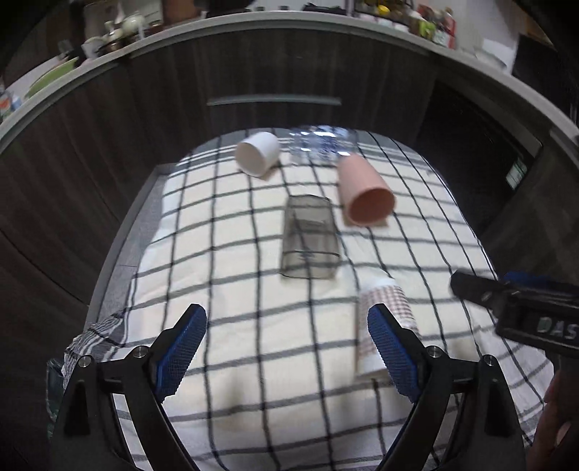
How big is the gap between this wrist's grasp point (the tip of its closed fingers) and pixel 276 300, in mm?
127

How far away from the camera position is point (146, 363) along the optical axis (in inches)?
2.44

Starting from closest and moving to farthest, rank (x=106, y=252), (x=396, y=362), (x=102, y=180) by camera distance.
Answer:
(x=396, y=362) → (x=102, y=180) → (x=106, y=252)

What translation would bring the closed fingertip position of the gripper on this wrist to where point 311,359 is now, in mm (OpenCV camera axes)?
(25, 86, 83)

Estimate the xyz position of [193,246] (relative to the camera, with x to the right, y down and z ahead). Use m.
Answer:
(-0.131, 0.000, 0.292)

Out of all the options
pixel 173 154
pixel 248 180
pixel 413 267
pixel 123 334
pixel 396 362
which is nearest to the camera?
pixel 396 362

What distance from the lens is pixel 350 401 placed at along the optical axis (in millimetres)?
185

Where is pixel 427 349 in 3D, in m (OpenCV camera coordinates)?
(0.056, 0.041, 0.069)

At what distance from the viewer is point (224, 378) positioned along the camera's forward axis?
19.8cm

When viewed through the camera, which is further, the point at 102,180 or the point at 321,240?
the point at 102,180

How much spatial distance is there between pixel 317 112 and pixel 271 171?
67.1 centimetres

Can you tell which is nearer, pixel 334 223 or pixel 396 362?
pixel 396 362

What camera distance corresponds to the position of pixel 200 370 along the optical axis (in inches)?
7.88

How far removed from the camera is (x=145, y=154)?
36.94 inches

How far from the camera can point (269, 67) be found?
2.247 feet

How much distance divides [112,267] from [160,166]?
0.643 m

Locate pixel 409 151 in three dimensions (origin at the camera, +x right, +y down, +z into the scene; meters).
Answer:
(0.309, -0.241, 0.466)

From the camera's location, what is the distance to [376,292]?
21.3cm

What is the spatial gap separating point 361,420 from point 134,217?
119.7cm

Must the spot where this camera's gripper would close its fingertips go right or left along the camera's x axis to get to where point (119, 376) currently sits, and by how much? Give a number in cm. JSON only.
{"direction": "left", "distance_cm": 5.9}

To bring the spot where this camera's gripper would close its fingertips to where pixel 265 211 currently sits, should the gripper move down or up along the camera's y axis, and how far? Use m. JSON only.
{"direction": "up", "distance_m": 0.088}

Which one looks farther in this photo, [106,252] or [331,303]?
[106,252]

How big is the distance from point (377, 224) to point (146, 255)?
0.354 metres

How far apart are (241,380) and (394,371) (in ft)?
0.581

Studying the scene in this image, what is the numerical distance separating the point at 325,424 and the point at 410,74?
3.738ft

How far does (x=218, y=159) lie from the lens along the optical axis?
41.4 cm

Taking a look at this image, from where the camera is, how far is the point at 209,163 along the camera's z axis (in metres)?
0.408
